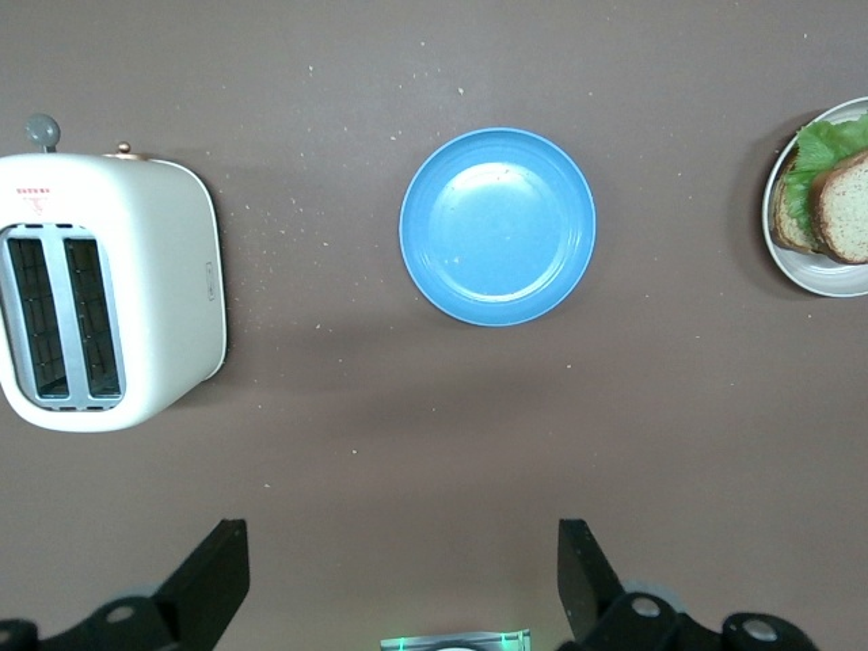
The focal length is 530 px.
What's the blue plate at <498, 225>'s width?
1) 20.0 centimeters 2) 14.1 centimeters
1
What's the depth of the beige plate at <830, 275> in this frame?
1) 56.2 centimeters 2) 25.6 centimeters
1
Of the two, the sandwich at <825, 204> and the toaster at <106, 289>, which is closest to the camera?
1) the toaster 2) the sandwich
1
